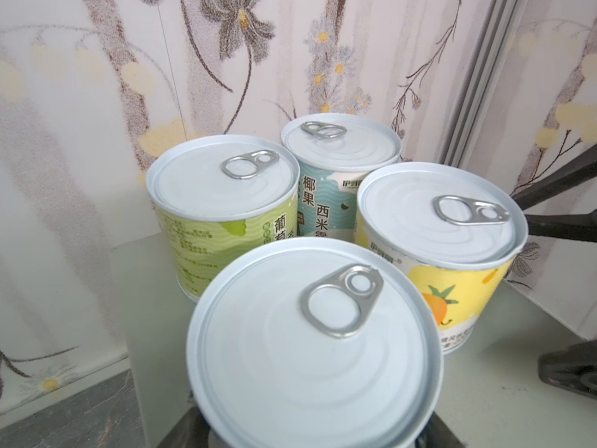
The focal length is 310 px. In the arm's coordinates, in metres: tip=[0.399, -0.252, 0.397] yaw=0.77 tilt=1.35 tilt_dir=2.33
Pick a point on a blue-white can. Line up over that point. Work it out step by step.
Blue-white can: pixel (339, 145)
Spot straight below the gripper: (308, 422)
Offset right in the image ≈ 0.018 m
Offset up in the image ≈ 0.141 m
Image right, in the arm's axes = (cos(yaw), sin(yaw)) = (cos(0.77), sin(0.77)) = (0.718, 0.696)
Image up, in the arm's axes = (-sin(yaw), cos(yaw)) = (-0.696, 0.718)
Move = offset right × image right + offset up × image up = 0.018 × (0.718, 0.696) + 0.141 × (-0.696, 0.718) = (-0.085, 0.114) m
New position = tip + move = (0.399, -0.252) + (-0.085, 0.114) = (0.314, -0.138) m
Distance to move = √((-0.085)² + 0.114²) = 0.142 m
Lined up before moving (within 0.02 m)? 0.142 ≥ 0.02, so no
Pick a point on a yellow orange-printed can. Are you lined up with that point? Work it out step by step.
Yellow orange-printed can: pixel (438, 220)
Spot straight below the gripper: (308, 422)
Offset right in the image ≈ 0.058 m
Offset up in the image ≈ 0.074 m
Image right, in the arm's axes = (cos(yaw), sin(yaw)) = (cos(0.77), sin(0.77)) = (0.718, 0.696)
Image up, in the arm's axes = (-sin(yaw), cos(yaw)) = (-0.696, 0.718)
Move = offset right × image right + offset up × image up = 0.058 × (0.718, 0.696) + 0.074 × (-0.696, 0.718) = (-0.010, 0.093) m
New position = tip + move = (0.399, -0.252) + (-0.010, 0.093) = (0.389, -0.159) m
Distance to move = √((-0.010)² + 0.093²) = 0.094 m
Lined up (within 0.02 m)? 0.094 ≥ 0.02, so no
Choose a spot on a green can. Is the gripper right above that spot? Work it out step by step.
Green can: pixel (222, 183)
Spot straight below the gripper: (308, 422)
Offset right in the image ≈ -0.043 m
Offset up in the image ≈ 0.096 m
Image right, in the arm's axes = (cos(yaw), sin(yaw)) = (cos(0.77), sin(0.77)) = (0.718, 0.696)
Image up, in the arm's axes = (-sin(yaw), cos(yaw)) = (-0.696, 0.718)
Move = offset right × image right + offset up × image up = -0.043 × (0.718, 0.696) + 0.096 × (-0.696, 0.718) = (-0.098, 0.039) m
New position = tip + move = (0.399, -0.252) + (-0.098, 0.039) = (0.301, -0.213) m
Distance to move = √((-0.098)² + 0.039²) = 0.105 m
Lined up (within 0.02 m)? 0.105 ≥ 0.02, so no
